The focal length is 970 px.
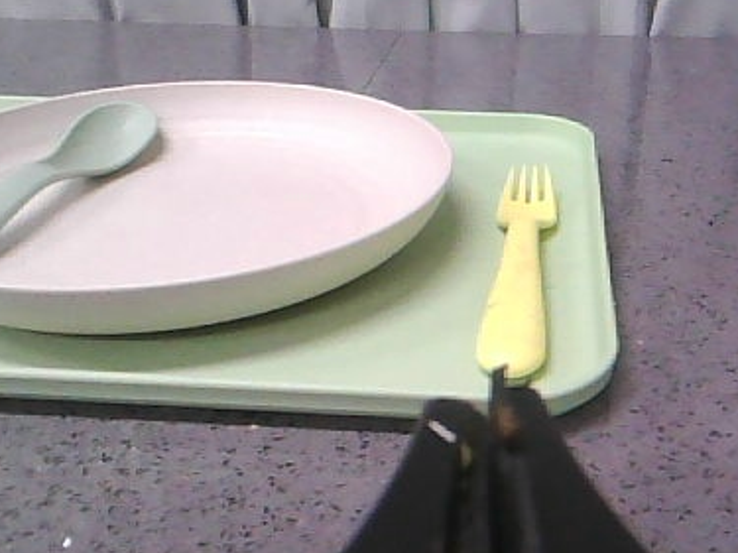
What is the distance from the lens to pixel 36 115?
0.476 meters

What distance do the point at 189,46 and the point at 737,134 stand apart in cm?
39.8

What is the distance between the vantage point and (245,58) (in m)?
0.680

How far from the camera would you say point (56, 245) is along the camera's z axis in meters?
0.398

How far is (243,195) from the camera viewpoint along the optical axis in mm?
439

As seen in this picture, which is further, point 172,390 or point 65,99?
point 65,99

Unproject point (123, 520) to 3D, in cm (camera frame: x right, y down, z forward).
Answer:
(-6.1, 6.1, 25.8)

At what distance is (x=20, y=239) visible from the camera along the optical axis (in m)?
0.403

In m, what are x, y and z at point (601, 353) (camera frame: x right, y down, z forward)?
(0.072, 0.024, 0.298)

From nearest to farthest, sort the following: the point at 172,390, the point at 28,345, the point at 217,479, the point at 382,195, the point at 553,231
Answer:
the point at 217,479
the point at 172,390
the point at 28,345
the point at 553,231
the point at 382,195

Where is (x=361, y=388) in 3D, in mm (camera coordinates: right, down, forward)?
(-2, 32, 279)

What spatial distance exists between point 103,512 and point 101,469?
0.72 inches

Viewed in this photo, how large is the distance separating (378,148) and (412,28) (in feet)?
1.083

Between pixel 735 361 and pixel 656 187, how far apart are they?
150 mm

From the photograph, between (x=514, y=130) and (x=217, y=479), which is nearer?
(x=217, y=479)

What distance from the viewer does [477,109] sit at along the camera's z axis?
0.560 metres

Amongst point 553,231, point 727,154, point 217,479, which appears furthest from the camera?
point 727,154

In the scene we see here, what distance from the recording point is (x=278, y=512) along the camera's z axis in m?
0.258

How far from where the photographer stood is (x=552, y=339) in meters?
0.319

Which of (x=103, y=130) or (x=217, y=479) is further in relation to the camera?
(x=103, y=130)

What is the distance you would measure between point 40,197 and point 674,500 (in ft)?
1.011

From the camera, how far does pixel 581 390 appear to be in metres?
0.275

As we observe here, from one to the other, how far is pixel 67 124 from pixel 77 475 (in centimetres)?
25.2
